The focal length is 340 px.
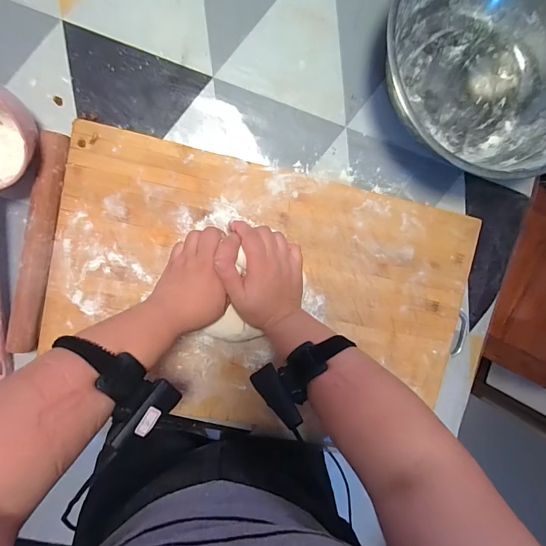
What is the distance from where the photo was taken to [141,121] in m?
0.430

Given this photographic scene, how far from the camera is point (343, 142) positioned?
18.41 inches

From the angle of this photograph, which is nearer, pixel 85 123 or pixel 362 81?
pixel 85 123

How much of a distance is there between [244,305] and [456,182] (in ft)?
1.202

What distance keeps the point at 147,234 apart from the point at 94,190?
8.0 centimetres

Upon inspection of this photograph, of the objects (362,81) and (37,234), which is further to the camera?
(362,81)

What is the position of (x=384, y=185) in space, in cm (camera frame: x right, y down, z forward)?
(15.8, -12.4, 48.1)

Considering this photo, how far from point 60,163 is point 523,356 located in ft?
3.770

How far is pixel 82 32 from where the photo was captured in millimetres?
415

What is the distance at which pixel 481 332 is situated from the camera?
0.538 m

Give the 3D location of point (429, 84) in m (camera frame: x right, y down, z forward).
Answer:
(0.222, -0.267, 0.480)

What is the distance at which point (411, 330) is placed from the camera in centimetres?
49.5

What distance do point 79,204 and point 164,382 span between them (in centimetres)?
24.8

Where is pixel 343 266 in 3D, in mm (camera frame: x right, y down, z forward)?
(97, -9, 466)

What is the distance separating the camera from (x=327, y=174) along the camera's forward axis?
1.534 feet

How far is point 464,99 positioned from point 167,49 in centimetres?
41.7

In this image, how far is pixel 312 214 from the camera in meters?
0.452

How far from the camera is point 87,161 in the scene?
409 millimetres

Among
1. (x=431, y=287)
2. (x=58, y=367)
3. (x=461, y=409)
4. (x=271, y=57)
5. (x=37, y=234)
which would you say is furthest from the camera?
(x=461, y=409)

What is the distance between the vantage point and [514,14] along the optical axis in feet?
1.556

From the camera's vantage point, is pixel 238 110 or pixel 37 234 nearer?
pixel 37 234

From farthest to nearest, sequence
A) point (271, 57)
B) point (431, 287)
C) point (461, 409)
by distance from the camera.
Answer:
point (461, 409) > point (431, 287) > point (271, 57)

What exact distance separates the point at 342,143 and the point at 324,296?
212mm
